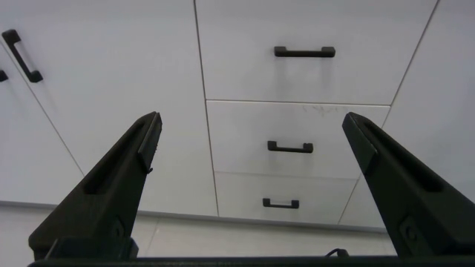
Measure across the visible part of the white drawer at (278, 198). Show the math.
Actual span ~ 36.0 cm
Opposite edges: (218, 195), (347, 202)
Span in the image = sqrt((347 - 218)**2 + (202 - 195)**2) = 129 px
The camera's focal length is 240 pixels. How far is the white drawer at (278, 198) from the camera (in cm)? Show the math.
Depth = focal length * actual span / span in the image = 240 * 36.0 / 129 = 67.0 cm
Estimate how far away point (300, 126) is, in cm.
52.3
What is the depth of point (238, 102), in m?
0.497
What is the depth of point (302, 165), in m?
0.594
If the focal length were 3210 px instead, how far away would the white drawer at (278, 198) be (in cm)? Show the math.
Depth = focal length * actual span / span in the image = 3210 * 36.0 / 129 = 895.8 cm
